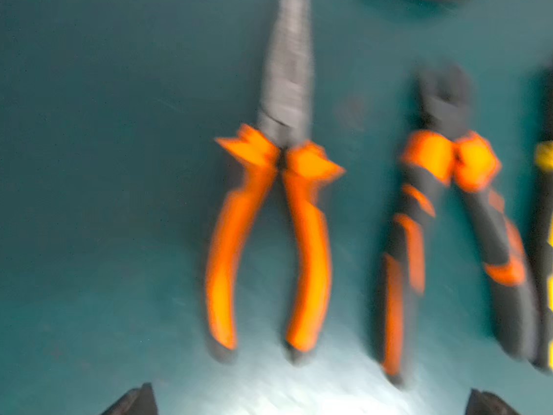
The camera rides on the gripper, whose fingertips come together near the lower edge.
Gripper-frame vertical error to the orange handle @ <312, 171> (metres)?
0.042 m up
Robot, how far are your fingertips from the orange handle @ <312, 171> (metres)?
0.088 m
